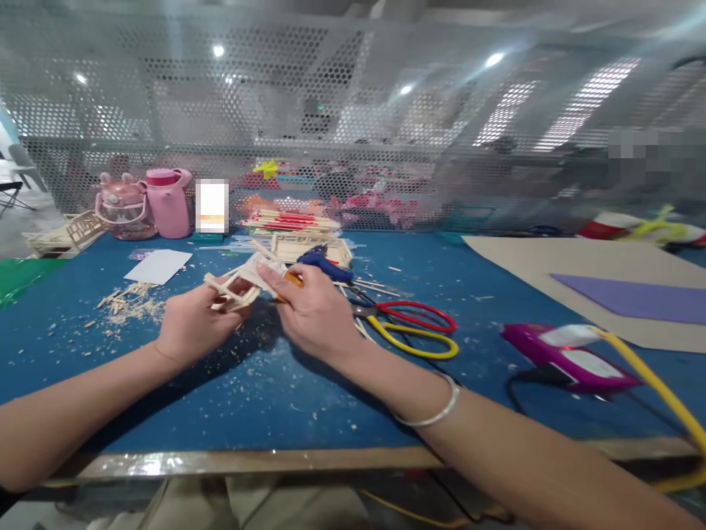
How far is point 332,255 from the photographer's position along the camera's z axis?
543mm

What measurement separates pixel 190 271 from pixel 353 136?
20.16 inches

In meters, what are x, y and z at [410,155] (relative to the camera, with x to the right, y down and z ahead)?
(0.118, -0.334, 0.633)

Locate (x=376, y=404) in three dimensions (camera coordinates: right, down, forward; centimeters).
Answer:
(2.0, 19.0, 27.8)

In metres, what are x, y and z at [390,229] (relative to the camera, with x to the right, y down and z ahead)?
(0.095, -0.137, 0.775)

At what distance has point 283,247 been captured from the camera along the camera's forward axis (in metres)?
0.51

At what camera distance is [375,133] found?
555mm

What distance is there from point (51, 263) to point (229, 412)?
1.680 feet

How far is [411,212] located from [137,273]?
78.6cm

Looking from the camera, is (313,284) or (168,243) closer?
(313,284)

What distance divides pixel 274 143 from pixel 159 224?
1.182 feet

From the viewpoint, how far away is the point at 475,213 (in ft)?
2.98

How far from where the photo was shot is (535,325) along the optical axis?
0.46 meters

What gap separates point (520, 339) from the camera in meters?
0.43

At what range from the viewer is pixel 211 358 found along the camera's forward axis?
24.3cm

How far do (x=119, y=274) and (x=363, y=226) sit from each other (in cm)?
63.2

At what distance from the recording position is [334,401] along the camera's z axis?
0.26 metres

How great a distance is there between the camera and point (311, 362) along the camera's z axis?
291 mm

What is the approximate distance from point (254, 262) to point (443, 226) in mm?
702
